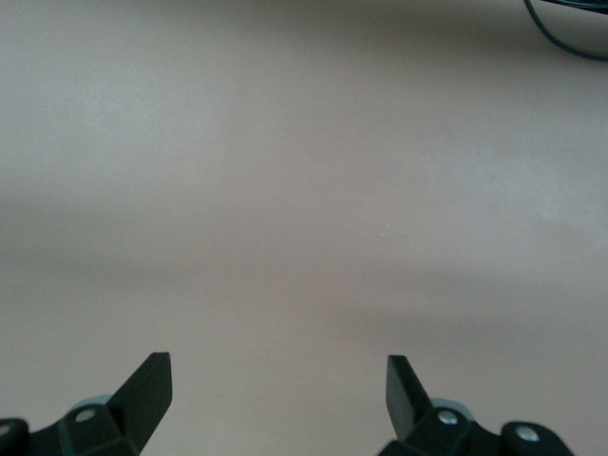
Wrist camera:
Prompt: I need to know: is the spot at (63, 189) over 30 cm from the camera?
A) Yes
B) No
Response: A

Prompt: I need to know: is the spot at (306, 170) over 30 cm from the camera?
A) Yes
B) No
Response: A

Prompt: I need to know: is the spot at (148, 394) over 8 cm from the camera?
A) No
B) Yes
Response: B

Prompt: I need to know: is the spot at (360, 278) over 30 cm from the camera?
A) No
B) Yes
Response: B

Prompt: I need to know: is the spot at (429, 421) over 5 cm from the camera?
A) Yes
B) No
Response: A

